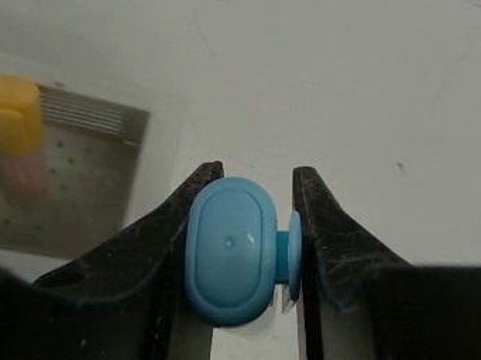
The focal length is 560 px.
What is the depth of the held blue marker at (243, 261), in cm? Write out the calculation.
Real size ~ 2.7 cm
Edge pixels: (243, 178), (243, 324)
Size in the image = 324 - 178 = 146 px
Depth = focal length * real size / size in the image = 560 * 2.7 / 146 = 10.4 cm
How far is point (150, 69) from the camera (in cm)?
40.1
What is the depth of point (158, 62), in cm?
40.4
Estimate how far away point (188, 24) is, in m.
0.417
